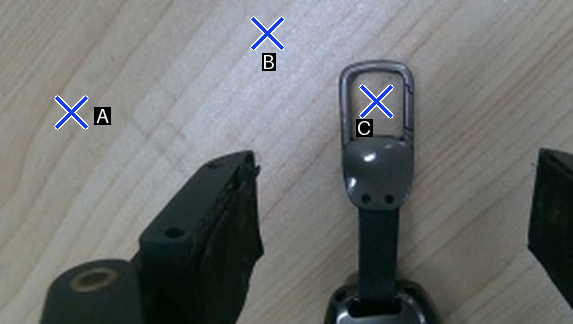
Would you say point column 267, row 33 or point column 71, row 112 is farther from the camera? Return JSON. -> {"answer": "point column 71, row 112"}
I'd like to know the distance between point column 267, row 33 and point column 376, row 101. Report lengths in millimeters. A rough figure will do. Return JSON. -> {"answer_mm": 38}
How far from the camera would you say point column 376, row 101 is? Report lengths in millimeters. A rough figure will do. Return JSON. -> {"answer_mm": 136}
